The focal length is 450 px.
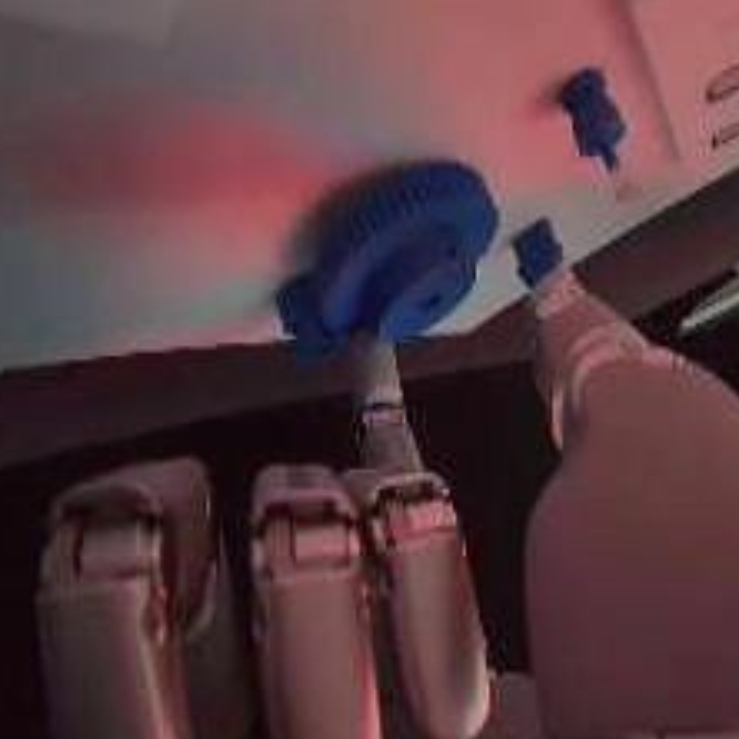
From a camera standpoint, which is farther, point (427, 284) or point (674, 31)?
point (427, 284)

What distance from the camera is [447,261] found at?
5.15 inches

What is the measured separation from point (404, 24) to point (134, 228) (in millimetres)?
70

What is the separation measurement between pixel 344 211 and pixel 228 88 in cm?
5.5

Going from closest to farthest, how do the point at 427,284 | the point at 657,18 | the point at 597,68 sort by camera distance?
the point at 657,18, the point at 597,68, the point at 427,284

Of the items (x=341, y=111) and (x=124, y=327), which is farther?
(x=124, y=327)

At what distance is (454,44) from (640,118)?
80 millimetres

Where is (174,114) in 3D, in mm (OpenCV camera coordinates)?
(-38, -38, 80)

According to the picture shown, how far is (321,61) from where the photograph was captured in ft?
0.266

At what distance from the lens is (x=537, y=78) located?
10.0 centimetres

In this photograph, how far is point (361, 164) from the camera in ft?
0.373

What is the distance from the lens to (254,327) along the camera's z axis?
17.6 centimetres

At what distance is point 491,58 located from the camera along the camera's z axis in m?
0.091

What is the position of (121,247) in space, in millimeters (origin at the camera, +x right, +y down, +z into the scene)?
(-62, -24, 105)

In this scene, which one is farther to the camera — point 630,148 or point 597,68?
point 630,148

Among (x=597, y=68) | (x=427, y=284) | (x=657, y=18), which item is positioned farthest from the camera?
(x=427, y=284)

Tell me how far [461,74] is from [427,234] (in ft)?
0.137

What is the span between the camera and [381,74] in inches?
3.50

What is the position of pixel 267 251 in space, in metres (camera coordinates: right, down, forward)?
(-0.031, -0.028, 0.134)

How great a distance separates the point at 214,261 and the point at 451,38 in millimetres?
79

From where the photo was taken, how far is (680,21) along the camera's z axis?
7.5 centimetres

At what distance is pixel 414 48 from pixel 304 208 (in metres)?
0.049

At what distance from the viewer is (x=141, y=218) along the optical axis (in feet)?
0.328
